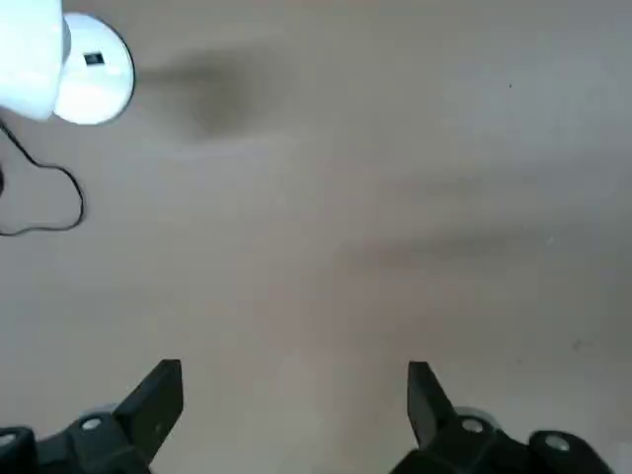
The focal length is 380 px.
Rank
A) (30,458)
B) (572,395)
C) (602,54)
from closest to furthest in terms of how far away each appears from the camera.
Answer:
(30,458) < (602,54) < (572,395)

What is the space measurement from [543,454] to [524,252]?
0.528 m

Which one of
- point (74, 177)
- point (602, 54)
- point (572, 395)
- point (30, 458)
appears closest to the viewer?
point (30, 458)

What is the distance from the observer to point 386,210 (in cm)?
54.9

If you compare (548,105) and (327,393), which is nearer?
(548,105)

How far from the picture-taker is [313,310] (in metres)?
0.587

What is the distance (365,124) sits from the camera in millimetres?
525

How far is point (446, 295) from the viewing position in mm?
572

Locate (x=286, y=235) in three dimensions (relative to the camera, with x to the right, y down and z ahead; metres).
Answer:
(-0.045, -0.010, 0.563)

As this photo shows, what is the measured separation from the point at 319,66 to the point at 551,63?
0.304m

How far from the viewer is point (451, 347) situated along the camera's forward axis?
59.0 centimetres

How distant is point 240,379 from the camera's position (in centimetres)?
61.9

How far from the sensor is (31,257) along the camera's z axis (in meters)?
0.588

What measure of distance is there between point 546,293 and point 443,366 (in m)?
0.188

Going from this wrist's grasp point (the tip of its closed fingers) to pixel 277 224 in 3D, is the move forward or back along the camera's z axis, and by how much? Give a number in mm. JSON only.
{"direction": "forward", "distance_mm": 404}

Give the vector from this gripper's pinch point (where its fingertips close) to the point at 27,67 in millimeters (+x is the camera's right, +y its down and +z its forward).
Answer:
(-187, -168, 100)

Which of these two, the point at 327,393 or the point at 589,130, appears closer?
the point at 589,130

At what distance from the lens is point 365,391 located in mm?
613

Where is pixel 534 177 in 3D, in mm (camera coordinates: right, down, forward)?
(302, -91, 528)

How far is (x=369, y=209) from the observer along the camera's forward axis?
55.0 cm

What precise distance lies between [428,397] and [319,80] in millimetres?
482

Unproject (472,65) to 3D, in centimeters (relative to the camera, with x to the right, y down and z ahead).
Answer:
(20.5, -23.4, 50.3)

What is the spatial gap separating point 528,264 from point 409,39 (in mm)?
357

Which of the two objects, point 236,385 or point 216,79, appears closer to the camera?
point 216,79

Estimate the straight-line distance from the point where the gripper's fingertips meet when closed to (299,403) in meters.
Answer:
0.514

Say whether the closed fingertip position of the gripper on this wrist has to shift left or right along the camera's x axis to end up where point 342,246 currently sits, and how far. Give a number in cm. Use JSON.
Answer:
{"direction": "right", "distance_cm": 4.4}

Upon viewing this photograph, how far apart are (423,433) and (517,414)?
0.608 metres
